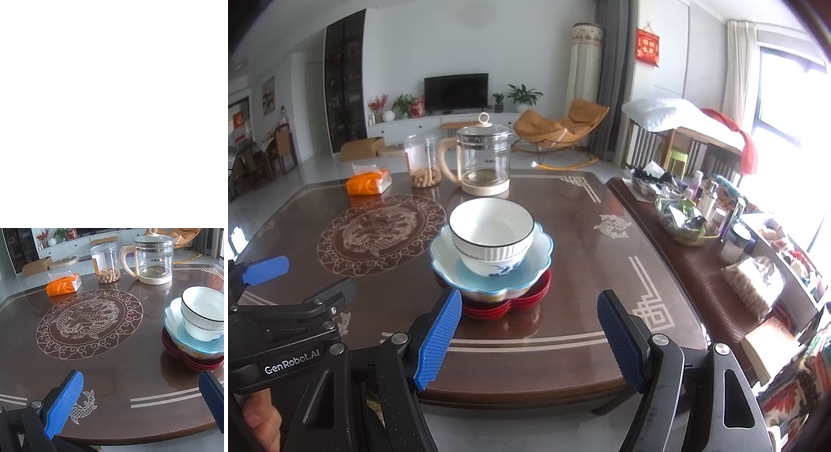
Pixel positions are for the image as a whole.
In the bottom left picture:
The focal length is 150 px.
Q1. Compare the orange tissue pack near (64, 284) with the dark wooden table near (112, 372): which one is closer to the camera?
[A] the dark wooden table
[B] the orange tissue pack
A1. A

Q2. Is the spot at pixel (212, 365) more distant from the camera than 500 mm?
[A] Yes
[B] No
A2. B

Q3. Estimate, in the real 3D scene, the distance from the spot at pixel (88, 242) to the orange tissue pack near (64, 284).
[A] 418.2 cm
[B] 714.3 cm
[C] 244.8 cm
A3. C

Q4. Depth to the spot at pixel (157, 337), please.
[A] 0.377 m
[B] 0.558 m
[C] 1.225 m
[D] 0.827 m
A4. A

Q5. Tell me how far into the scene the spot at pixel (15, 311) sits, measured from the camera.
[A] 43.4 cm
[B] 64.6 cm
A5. B

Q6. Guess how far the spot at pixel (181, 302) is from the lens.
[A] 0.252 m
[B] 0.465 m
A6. A

